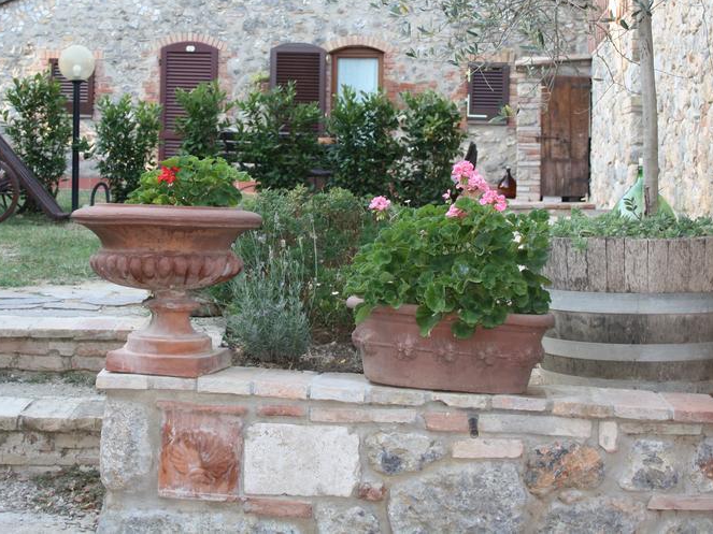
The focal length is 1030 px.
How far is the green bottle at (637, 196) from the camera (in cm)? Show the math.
Opposite edges: (637, 166), (673, 216)
True size ≈ 22.8 cm
Size in pixels = √((673 - 637)² + (216 - 166)²) = 62 px
Distance = focal length × true size / size in pixels = 1030 × 22.8 / 62 = 378.8 cm
